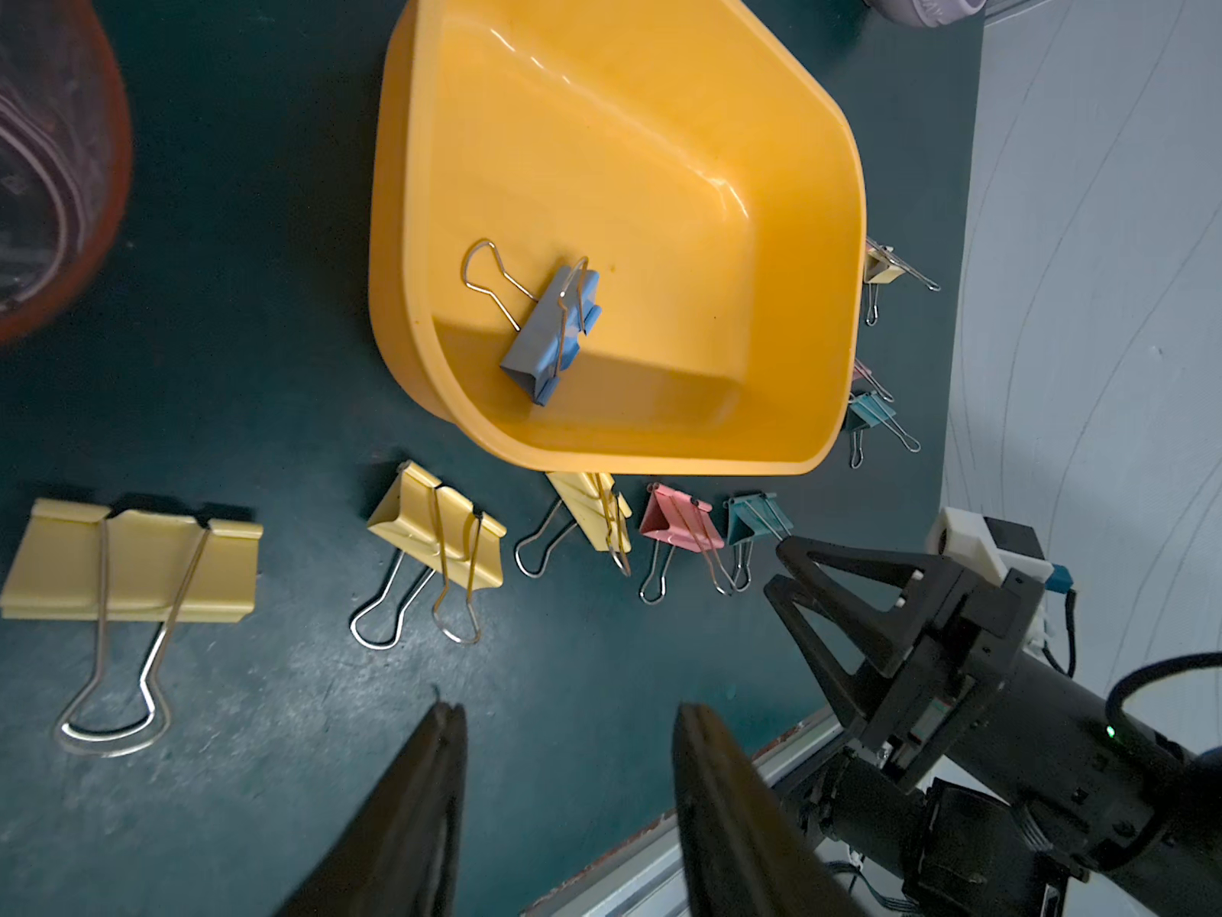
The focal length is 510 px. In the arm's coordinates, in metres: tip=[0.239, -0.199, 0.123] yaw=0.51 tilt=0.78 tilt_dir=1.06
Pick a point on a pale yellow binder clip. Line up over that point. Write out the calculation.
Pale yellow binder clip: at (425, 517)
Where the gripper would land: (363, 571)
Offset right in the picture ≈ 0.015 m
Offset up in the picture ≈ 0.019 m
Picture right, in the arm's axes = (cos(yaw), sin(yaw)) = (cos(0.51), sin(0.51)) = (0.873, 0.488)
Picture up, in the arm's axes = (-sin(yaw), cos(yaw)) = (-0.488, 0.873)
Move = offset right · picture right + offset up · picture up = 0.015 · (0.873, 0.488) + 0.019 · (-0.488, 0.873) = (0.004, 0.024) m
Target = tip + move = (0.239, -0.199) + (0.004, 0.024) = (0.243, -0.175) m
Length of the move = √(0.004² + 0.024²) = 0.024 m
Lined up before moving (within 0.02 m)? 0.024 ≥ 0.02, so no
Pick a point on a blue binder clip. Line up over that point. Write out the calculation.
Blue binder clip: at (547, 345)
Where the gripper would land: (363, 571)
Offset right in the picture ≈ 0.067 m
Offset up in the picture ≈ 0.076 m
Picture right, in the arm's axes = (cos(yaw), sin(yaw)) = (cos(0.51), sin(0.51)) = (0.873, 0.488)
Picture up, in the arm's axes = (-sin(yaw), cos(yaw)) = (-0.488, 0.873)
Move = offset right · picture right + offset up · picture up = 0.067 · (0.873, 0.488) + 0.076 · (-0.488, 0.873) = (0.021, 0.099) m
Target = tip + move = (0.239, -0.199) + (0.021, 0.099) = (0.260, -0.100) m
Length of the move = √(0.021² + 0.099²) = 0.101 m
Lined up before moving (within 0.02 m)? 0.101 ≥ 0.02, so no
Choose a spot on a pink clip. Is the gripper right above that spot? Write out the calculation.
Pink clip: at (674, 520)
Where the gripper would land: (363, 571)
Offset right in the picture ≈ 0.154 m
Offset up in the picture ≈ -0.004 m
Picture right, in the arm's axes = (cos(yaw), sin(yaw)) = (cos(0.51), sin(0.51)) = (0.873, 0.488)
Picture up, in the arm's axes = (-sin(yaw), cos(yaw)) = (-0.488, 0.873)
Move = offset right · picture right + offset up · picture up = 0.154 · (0.873, 0.488) + (-0.004) · (-0.488, 0.873) = (0.136, 0.072) m
Target = tip + move = (0.239, -0.199) + (0.136, 0.072) = (0.375, -0.127) m
Length of the move = √(0.136² + 0.072²) = 0.154 m
Lined up (within 0.02 m)? 0.154 ≥ 0.02, so no
